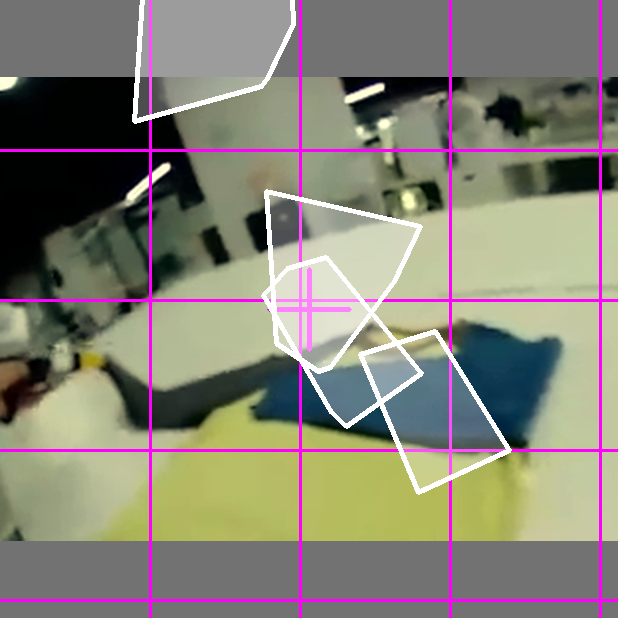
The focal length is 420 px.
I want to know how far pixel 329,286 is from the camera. 0.804 m
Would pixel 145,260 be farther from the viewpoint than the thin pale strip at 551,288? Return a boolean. true
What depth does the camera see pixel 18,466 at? 0.654 m
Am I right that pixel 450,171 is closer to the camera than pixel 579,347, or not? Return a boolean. false
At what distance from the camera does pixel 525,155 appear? 2.156 m
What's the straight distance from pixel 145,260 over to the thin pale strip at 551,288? 6.226 m
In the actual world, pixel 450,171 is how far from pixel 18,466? 2.462 m
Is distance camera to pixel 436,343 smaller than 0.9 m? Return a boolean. true
